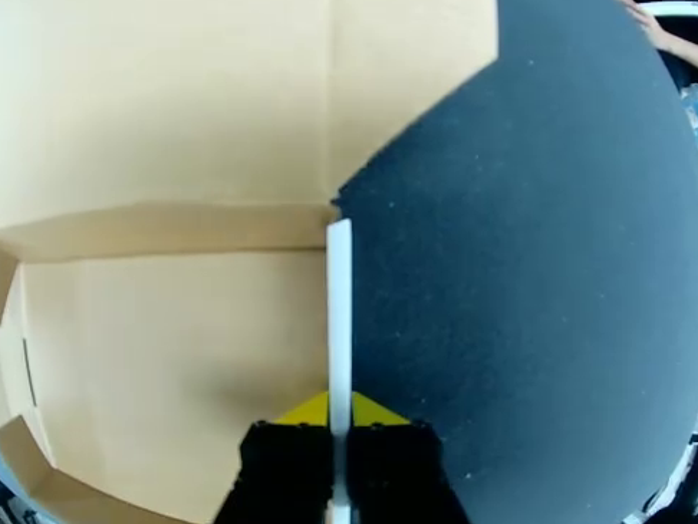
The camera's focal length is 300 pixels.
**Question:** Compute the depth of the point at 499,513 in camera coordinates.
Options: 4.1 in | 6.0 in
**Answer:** 4.1 in

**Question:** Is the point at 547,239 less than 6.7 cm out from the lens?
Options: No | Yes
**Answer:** No

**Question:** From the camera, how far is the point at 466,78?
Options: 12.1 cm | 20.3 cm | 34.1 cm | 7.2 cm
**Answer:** 12.1 cm

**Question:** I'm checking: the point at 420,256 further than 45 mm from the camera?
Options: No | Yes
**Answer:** Yes

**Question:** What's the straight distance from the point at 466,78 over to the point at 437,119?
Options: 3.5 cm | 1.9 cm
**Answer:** 3.5 cm

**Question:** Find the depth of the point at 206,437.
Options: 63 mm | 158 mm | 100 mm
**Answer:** 100 mm

